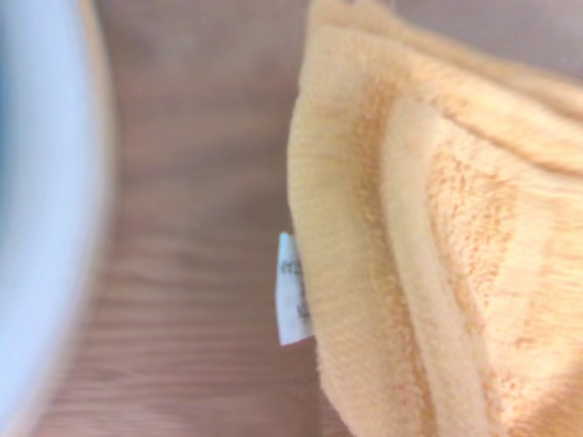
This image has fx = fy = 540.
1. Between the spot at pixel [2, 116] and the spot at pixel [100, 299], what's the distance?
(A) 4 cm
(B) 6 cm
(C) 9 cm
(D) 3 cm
(B) 6 cm
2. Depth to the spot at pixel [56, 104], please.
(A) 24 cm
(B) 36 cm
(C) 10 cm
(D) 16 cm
(D) 16 cm
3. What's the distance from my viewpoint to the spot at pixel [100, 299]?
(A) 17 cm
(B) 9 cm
(A) 17 cm
